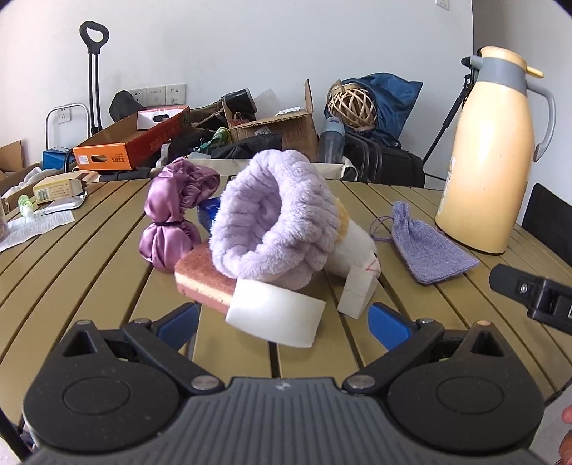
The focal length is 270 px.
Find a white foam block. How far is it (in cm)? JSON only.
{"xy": [269, 312], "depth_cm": 15.1}
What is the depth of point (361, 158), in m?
0.591
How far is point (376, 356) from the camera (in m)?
0.176
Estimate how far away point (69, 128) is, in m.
0.875
